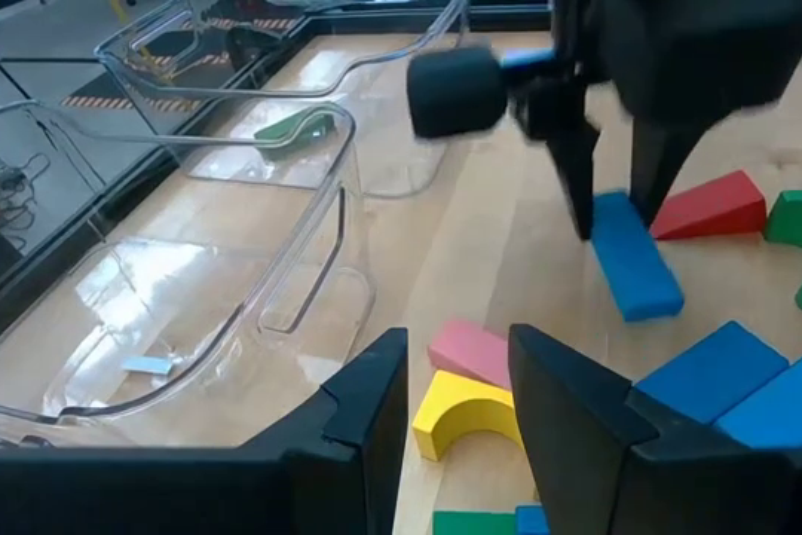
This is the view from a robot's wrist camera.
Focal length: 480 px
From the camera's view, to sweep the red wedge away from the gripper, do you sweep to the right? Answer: yes
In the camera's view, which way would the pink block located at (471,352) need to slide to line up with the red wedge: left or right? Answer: right
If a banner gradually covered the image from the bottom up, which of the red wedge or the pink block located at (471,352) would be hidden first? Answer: the pink block
